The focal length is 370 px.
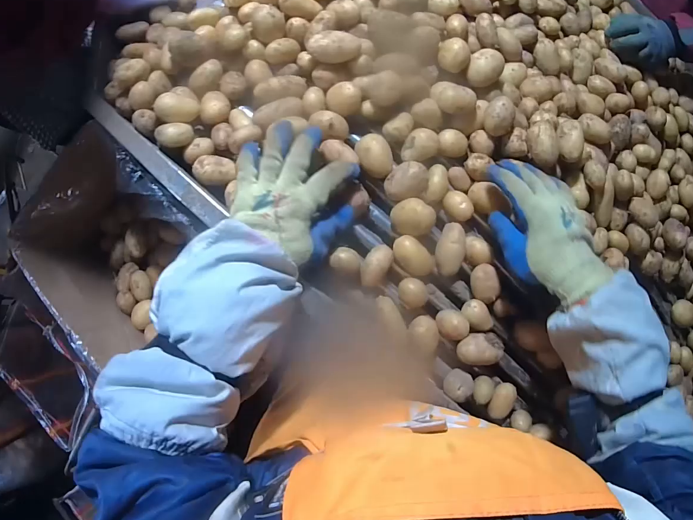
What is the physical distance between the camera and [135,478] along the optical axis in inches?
7.29

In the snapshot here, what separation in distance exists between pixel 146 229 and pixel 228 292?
449 mm

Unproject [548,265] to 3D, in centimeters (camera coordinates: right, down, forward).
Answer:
(19.8, 0.4, 31.8)

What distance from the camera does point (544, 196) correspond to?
1.112 feet

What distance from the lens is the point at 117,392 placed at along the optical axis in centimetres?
24.1

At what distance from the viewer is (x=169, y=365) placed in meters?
0.259

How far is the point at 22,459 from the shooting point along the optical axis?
632mm

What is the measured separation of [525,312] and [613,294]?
0.558 feet

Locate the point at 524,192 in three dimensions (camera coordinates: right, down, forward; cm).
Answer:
(18.8, -7.3, 34.9)

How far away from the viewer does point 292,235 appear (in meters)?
0.348

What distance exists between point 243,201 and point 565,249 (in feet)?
1.087

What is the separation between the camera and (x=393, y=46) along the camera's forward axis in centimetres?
40.7

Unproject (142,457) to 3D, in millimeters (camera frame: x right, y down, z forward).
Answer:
(-148, 143, 206)

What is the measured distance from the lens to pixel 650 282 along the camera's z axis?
0.468m

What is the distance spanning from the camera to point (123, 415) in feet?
0.756
